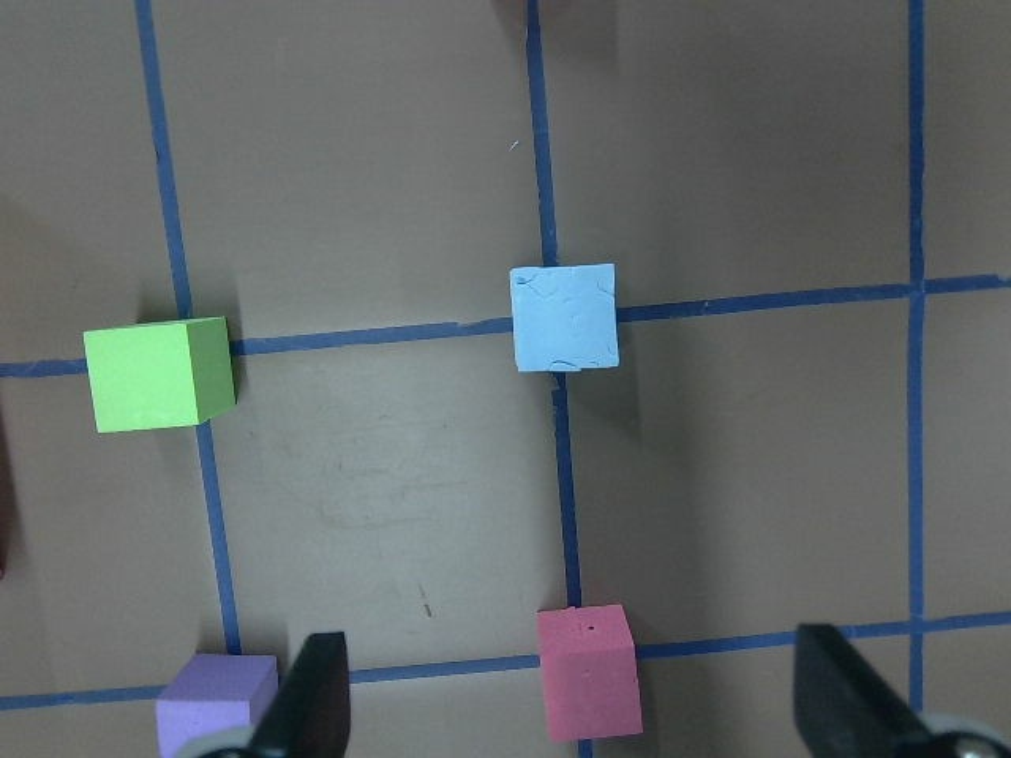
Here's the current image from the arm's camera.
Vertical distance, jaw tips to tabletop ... 330 mm
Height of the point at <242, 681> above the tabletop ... 32 mm
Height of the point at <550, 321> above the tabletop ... 60 mm
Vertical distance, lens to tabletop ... 481 mm
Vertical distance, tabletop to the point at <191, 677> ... 28 mm
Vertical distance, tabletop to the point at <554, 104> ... 0 mm
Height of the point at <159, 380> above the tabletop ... 58 mm
